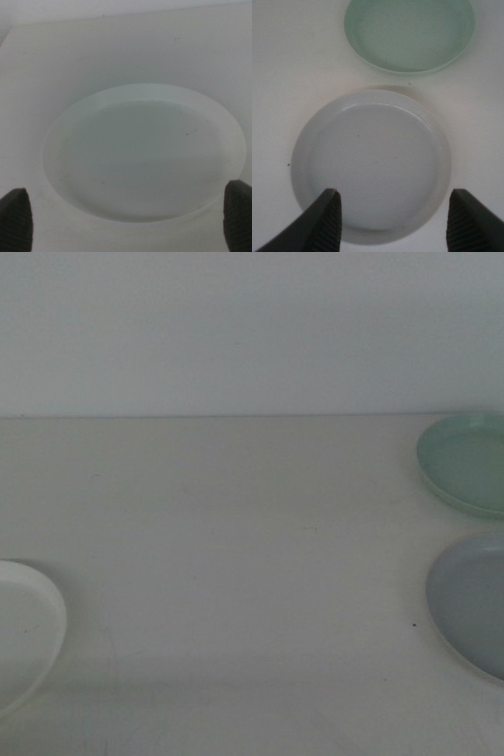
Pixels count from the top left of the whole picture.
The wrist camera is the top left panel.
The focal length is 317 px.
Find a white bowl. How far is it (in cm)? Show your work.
Pixel: (145, 150)
Endpoints: (43, 153), (245, 153)
Span in the image = 245 - 43 = 202 px
True span ≈ 18.4 cm
Distance = focal length · true span / span in the image = 317 · 18.4 / 202 = 28.9 cm
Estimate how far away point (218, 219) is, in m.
0.24
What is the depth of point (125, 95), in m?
0.37
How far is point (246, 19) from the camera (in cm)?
53.5
